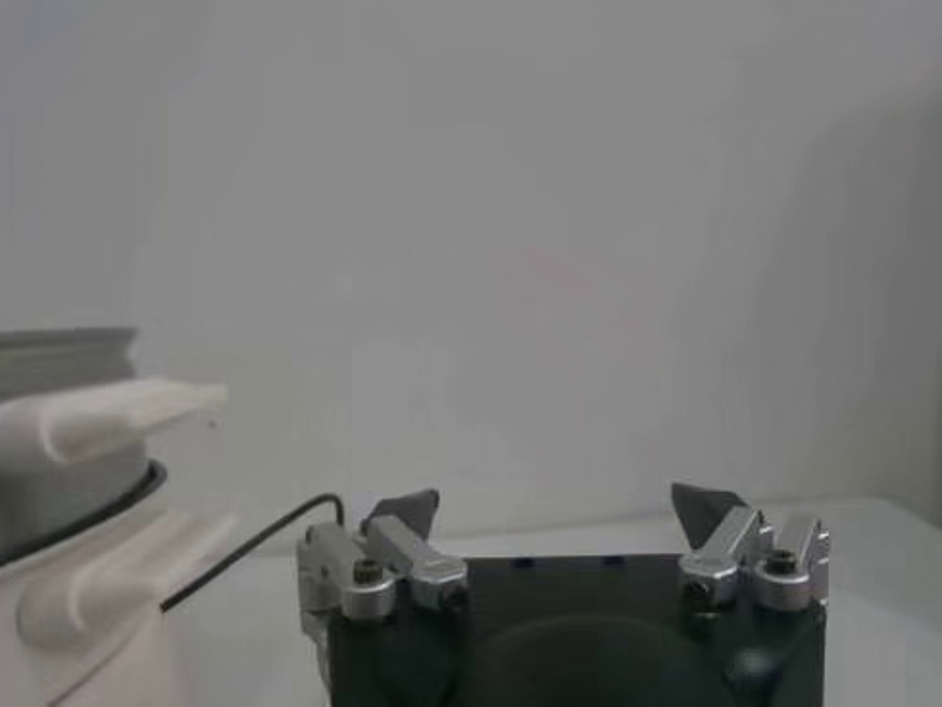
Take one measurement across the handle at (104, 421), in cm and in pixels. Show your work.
Physical span ≈ 2.4 cm
Opposite edges: (99, 386), (110, 453)
Span in pixels = sqrt((110 - 99)^2 + (453 - 386)^2) = 68 px
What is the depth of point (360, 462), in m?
0.584
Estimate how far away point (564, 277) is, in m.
0.569
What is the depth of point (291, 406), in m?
0.577
